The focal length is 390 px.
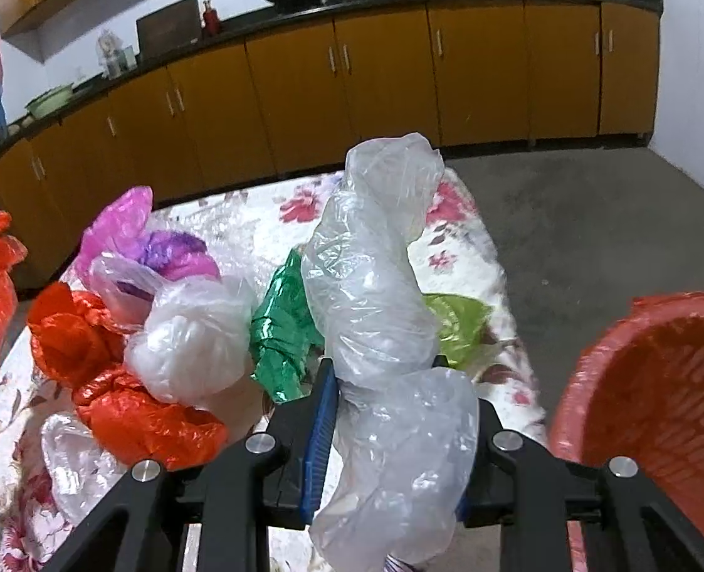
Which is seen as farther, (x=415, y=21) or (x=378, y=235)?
(x=415, y=21)

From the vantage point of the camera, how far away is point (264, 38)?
1.310 metres

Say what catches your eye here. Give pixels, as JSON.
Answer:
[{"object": "clear plastic bag", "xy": [378, 303]}]

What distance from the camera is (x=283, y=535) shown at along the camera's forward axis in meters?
0.167

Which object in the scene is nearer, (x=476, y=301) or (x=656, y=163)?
(x=476, y=301)

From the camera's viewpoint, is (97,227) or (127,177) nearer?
(97,227)

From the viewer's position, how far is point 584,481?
6.5cm

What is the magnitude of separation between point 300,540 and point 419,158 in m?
0.189

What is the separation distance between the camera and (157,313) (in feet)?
0.629

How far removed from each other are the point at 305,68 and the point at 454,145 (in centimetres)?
73.1

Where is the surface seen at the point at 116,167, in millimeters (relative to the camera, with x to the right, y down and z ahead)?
(-1225, -589, 1654)

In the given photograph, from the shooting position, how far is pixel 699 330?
0.677 feet

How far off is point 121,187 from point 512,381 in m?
2.077

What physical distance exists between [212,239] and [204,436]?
287 mm

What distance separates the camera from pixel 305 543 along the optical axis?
0.163 metres

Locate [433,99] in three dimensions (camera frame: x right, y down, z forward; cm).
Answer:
(33.0, -78.0, 145.9)

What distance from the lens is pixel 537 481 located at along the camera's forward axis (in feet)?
0.205

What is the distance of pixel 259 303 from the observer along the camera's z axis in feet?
0.831
